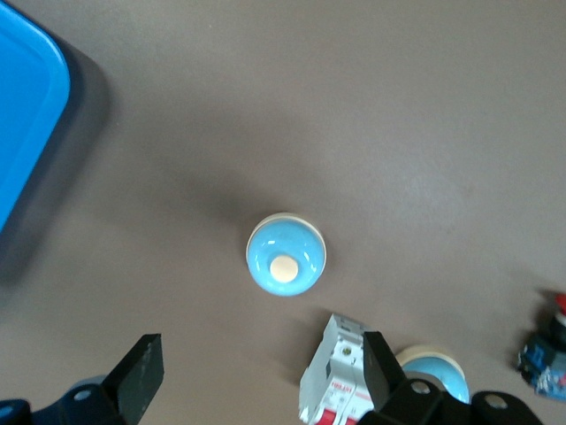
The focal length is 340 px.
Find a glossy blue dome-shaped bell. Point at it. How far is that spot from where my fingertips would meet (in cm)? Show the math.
Where the fingertips would meet: at (262, 338), depth ≈ 16.4 cm
Glossy blue dome-shaped bell: at (286, 252), depth ≈ 24.2 cm
Forward = object depth − fingertip depth = 24.2 − 16.4 = 7.8 cm
Right of the fingertips ≈ 1.2 cm
Down from the fingertips ≈ -3.2 cm
Straight-line distance = √(forward² + right² + down²) = √(7.8² + 1.2² + (-3.2)²) = 8.5 cm
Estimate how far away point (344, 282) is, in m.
0.286
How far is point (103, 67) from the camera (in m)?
0.260
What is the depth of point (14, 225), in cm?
28.9
